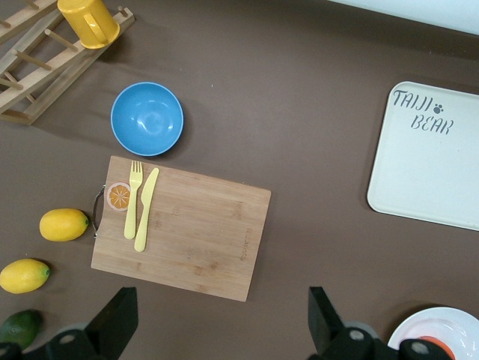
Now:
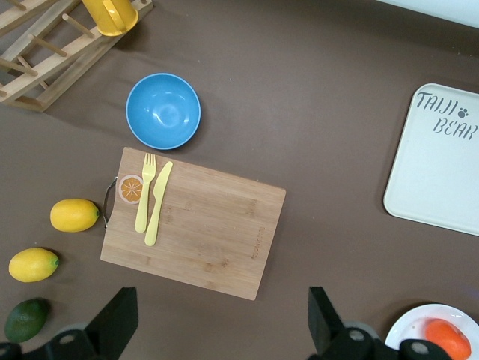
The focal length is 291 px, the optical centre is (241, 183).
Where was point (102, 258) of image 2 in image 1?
[92, 266]
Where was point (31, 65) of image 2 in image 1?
[17, 79]
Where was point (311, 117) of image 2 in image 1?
[292, 119]
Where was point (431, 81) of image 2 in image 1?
[406, 79]
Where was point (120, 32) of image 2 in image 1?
[102, 45]
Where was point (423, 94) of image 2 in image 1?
[399, 92]
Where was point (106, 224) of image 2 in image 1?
[96, 232]
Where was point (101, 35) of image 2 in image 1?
[84, 48]
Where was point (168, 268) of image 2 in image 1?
[159, 274]
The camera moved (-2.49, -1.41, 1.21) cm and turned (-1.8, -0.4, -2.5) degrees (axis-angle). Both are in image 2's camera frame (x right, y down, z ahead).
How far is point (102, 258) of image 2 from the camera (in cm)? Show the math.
In image 1: (92, 266)
Lens distortion: small
Corrected for the turn = (92, 266) rotated by (1.8, 0.4, 2.5) degrees = (93, 249)
Parallax in x = 93 − 102 = -9 px, too small to triangulate
Estimated depth ≈ 59.1 cm
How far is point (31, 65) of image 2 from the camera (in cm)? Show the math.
In image 1: (17, 79)
Lens distortion: small
Corrected for the turn = (17, 79) rotated by (1.8, 0.4, 2.5) degrees = (22, 59)
Parallax in x = 22 − 31 = -9 px, too small to triangulate
Estimated depth ≈ 56.2 cm
